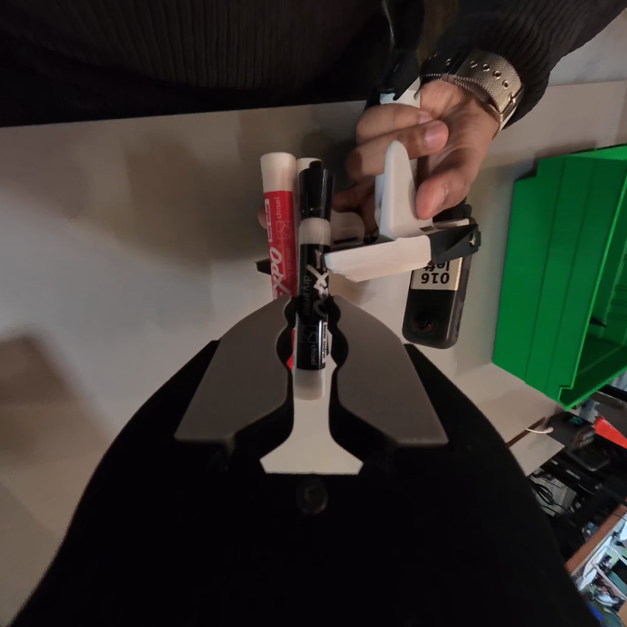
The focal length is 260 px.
> Measure how far the surface at (272, 239) and the surface at (491, 180) are from each other. Measure in cm. Number only.
30.5
> Which is further into the scene, the surface at (106, 323) or the surface at (272, 239)?
surface at (106, 323)
> How far into the scene is the surface at (82, 281), counting from the camera? Measure in cm. Number only.
17.9
> The surface at (491, 180) or the surface at (315, 304), which one's closer?
surface at (315, 304)
> What is the Euclidean distance between the surface at (106, 323) and the surface at (315, 304)? Measure in cm. Number only.
16.1
